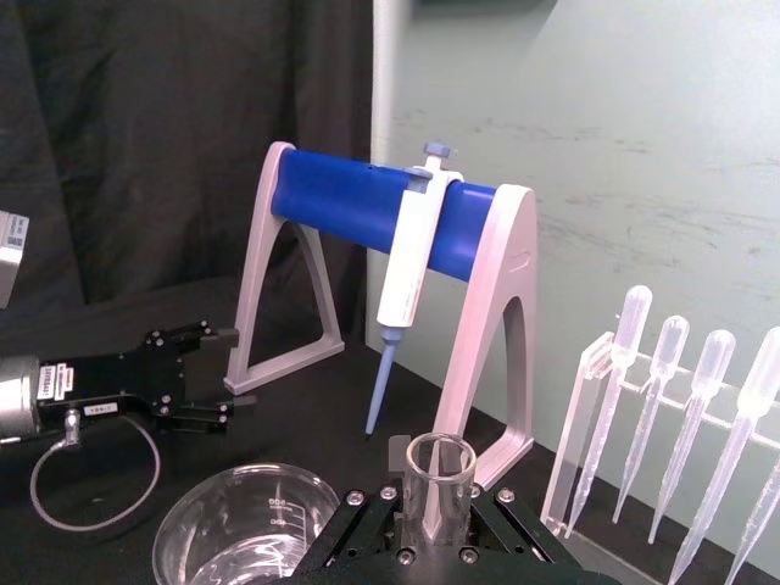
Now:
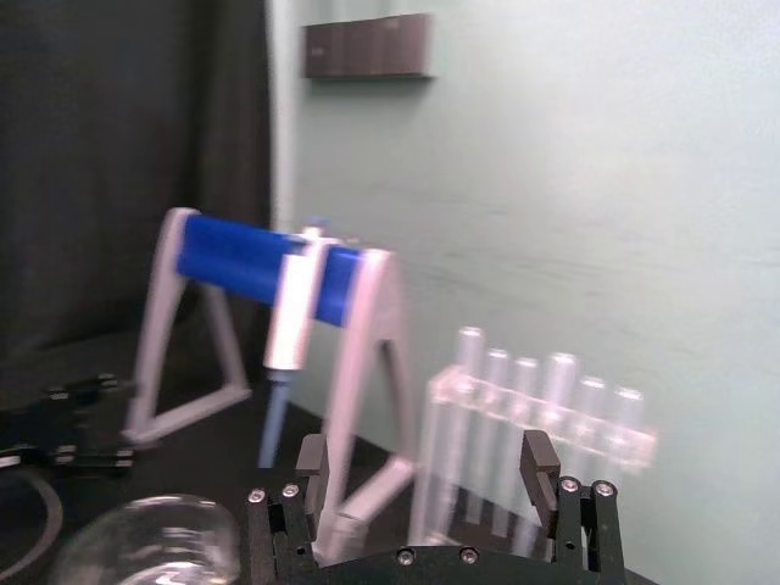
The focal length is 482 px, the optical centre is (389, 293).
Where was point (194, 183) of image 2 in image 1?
[288, 122]
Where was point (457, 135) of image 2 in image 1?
[589, 57]
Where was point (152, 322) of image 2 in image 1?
[248, 267]
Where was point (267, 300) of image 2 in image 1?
[374, 245]
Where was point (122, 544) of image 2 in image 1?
[222, 511]
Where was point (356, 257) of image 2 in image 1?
[482, 195]
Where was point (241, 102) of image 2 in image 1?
[338, 30]
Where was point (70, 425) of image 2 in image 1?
[166, 374]
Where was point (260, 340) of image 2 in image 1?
[351, 290]
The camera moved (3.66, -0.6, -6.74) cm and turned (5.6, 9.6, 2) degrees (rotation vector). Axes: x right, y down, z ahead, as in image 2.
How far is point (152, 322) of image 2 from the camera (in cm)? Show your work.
Same point in image 1: (248, 267)
Lens distortion: small
Corrected for the turn = (248, 267) rotated by (-5.6, -9.6, -2) degrees = (155, 321)
Shift in x = 155 - 152 = 3 px, too small to triangulate
Estimated depth: about 56.5 cm
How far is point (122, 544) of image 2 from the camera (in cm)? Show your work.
Same point in image 1: (222, 511)
Lens distortion: small
Corrected for the turn = (222, 511) rotated by (-5.6, -9.6, -2) degrees = (122, 599)
Shift in y = 599 - 544 = 55 px
Pixels from centre = 599 - 293 = 306 px
Depth = (focal length * move down - pixels from centre * move ahead) / shift = (482 * (-0.6) - 306 * (-6.74)) / 55 = (-289.2 - (-2062.44)) / 55 = 1773.24 / 55 = 32.2 cm
